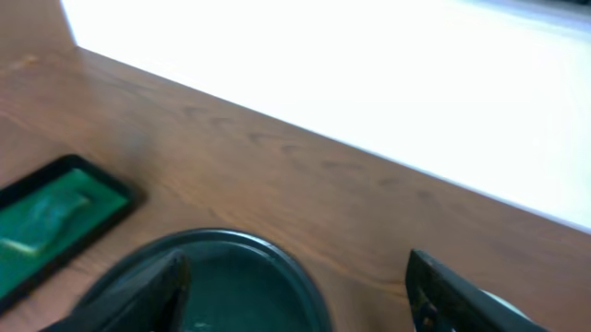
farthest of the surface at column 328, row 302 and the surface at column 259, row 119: The surface at column 259, row 119
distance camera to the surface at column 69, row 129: 0.68 metres
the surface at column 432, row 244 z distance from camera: 0.57 metres
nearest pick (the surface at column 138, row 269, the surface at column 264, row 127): The surface at column 138, row 269
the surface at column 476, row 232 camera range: 0.60 metres
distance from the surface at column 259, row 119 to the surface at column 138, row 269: 0.46 metres
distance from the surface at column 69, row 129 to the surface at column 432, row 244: 0.82 metres
